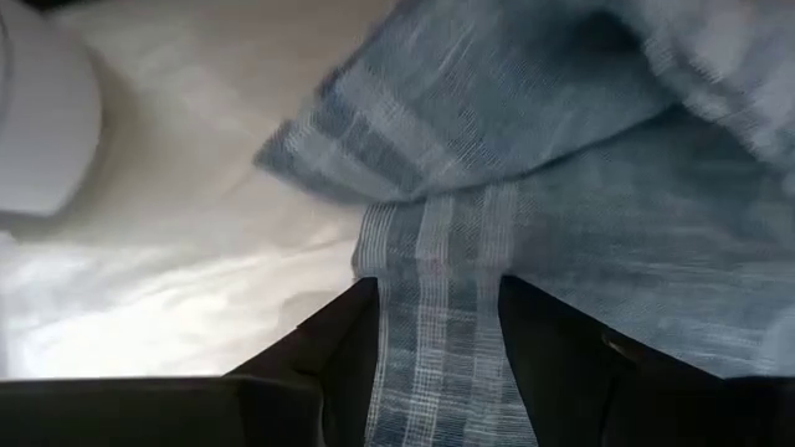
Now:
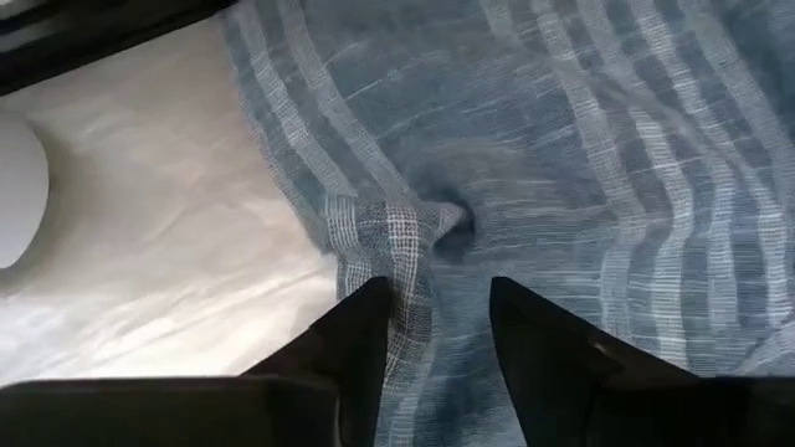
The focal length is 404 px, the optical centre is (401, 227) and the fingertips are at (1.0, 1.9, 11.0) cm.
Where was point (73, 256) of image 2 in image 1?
[117, 208]
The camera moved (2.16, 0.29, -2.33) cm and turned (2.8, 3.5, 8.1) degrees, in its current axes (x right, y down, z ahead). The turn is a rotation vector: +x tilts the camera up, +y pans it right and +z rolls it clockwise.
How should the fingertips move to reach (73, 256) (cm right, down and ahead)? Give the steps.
Same point in image 1: (117, 208)
Lens distortion: small
Without the rotation = (117, 208) rotated by (-2.8, -3.5, -8.1) degrees = (80, 271)
Disparity in y = 271 - 256 = 15 px
Pixels from centre = 271 - 227 = 44 px
Depth = (focal length * move down - pixels from centre * move ahead) / disparity = (404 * 0.29 - 44 * (-2.33)) / 15 = (117.16 - (-102.52)) / 15 = 219.68 / 15 = 14.6 cm
Right of the camera ≈ -12.0 cm
Down from the camera ≈ 1.1 cm
Offset = (right, down, depth) - fingertips = (-12.0, 1.1, 14.6) - (1.0, 1.9, 11.0) = (-13.0, -0.8, 3.6) cm
Would closing now pinch that exact spot? no
